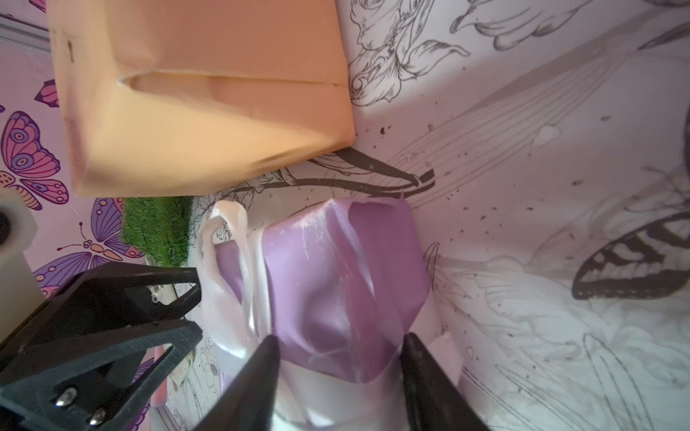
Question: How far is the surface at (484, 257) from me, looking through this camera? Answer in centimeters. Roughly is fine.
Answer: 13 cm

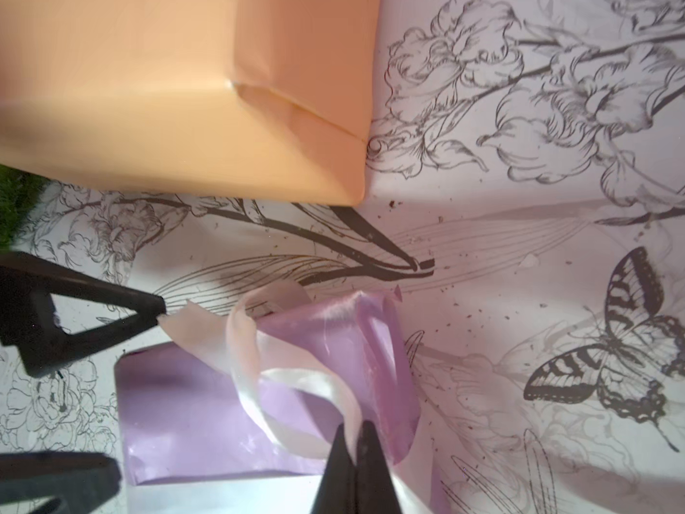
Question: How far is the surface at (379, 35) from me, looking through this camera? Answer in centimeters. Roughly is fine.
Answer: 22 cm

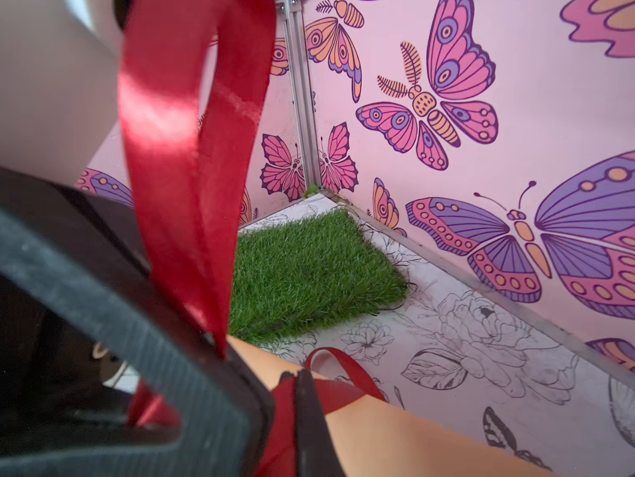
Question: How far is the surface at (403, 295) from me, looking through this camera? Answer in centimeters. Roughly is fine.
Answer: 38 cm

